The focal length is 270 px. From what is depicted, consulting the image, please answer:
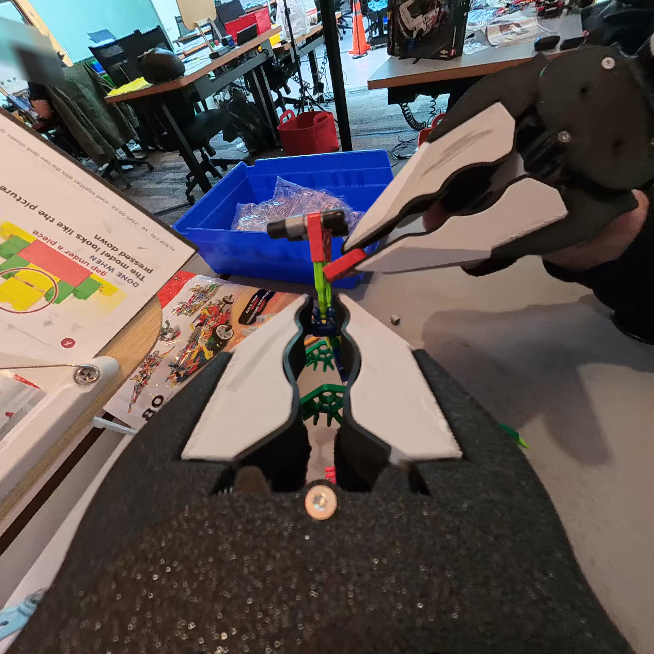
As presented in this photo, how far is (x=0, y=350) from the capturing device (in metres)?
0.156

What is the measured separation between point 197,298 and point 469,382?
0.414m

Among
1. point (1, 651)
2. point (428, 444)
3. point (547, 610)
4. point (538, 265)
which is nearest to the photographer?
point (547, 610)

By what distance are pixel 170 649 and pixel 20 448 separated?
16.5cm

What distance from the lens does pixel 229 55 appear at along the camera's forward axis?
1.740 metres

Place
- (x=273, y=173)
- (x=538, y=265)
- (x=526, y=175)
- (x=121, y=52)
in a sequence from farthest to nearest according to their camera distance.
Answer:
(x=121, y=52)
(x=273, y=173)
(x=538, y=265)
(x=526, y=175)

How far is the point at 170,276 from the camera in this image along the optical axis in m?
0.209

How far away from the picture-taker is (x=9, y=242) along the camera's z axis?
17.0 centimetres

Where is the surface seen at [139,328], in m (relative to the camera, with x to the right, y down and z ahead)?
(-0.133, 0.001, 0.195)

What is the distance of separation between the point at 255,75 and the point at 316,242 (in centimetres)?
315.7

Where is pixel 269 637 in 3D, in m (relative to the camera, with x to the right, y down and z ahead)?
(-0.008, 0.042, 0.037)

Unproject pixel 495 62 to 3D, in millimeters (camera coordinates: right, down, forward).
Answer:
(611, -956, 993)

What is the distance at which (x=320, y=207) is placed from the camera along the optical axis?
44.8cm

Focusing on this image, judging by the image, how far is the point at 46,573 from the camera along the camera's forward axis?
255 mm

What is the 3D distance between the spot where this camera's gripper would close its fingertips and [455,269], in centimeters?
29.5

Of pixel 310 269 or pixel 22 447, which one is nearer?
pixel 22 447

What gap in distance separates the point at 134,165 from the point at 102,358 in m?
4.669

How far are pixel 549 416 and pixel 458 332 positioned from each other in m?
0.114

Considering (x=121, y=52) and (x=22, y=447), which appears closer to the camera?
(x=22, y=447)

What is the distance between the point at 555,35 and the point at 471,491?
1.557 metres

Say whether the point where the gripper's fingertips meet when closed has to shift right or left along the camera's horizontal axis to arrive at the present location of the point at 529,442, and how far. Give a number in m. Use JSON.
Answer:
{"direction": "right", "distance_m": 0.178}

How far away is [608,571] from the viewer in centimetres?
18.7

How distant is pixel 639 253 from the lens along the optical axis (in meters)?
0.191

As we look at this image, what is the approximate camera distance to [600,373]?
0.862 ft

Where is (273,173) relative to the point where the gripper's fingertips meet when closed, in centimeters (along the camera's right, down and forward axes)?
(-9.9, -27.1, 35.9)

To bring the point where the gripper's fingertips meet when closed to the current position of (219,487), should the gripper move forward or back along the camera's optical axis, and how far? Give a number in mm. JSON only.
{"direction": "back", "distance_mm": 94}

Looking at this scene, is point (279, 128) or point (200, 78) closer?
point (200, 78)
